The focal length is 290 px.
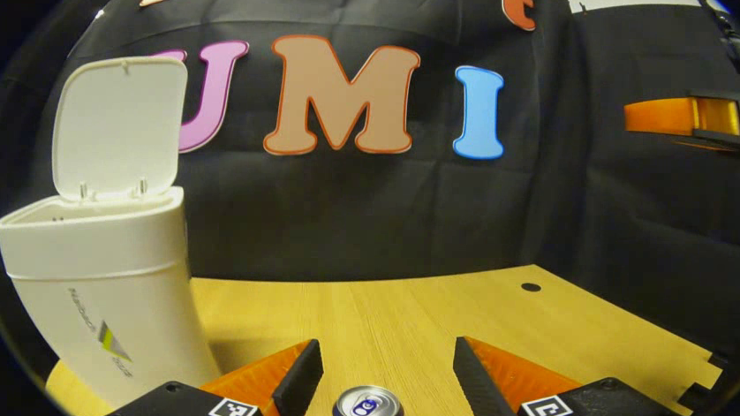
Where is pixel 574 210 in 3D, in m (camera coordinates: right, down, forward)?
(0.568, 0.007, 0.628)

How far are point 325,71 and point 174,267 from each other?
1.644 ft

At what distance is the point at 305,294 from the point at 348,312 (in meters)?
0.114

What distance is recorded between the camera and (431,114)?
0.591 meters

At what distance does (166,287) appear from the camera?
0.160m

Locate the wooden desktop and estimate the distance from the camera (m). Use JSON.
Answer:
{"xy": [388, 314], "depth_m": 0.495}

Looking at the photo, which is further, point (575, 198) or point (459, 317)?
point (575, 198)

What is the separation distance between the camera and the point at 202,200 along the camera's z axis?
0.536 m

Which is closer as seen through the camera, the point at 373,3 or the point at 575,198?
the point at 373,3

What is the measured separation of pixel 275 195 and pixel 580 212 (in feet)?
2.549

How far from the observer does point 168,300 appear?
162mm

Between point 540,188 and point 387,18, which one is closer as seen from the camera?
point 387,18

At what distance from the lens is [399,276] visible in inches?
27.31

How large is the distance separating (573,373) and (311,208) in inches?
23.89

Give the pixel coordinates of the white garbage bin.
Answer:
[106, 297]

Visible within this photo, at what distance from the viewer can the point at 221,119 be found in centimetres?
50.2

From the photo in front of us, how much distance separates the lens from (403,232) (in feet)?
2.168

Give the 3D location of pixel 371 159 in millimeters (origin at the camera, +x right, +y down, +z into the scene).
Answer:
(2, -119, 594)

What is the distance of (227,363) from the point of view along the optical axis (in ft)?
1.016
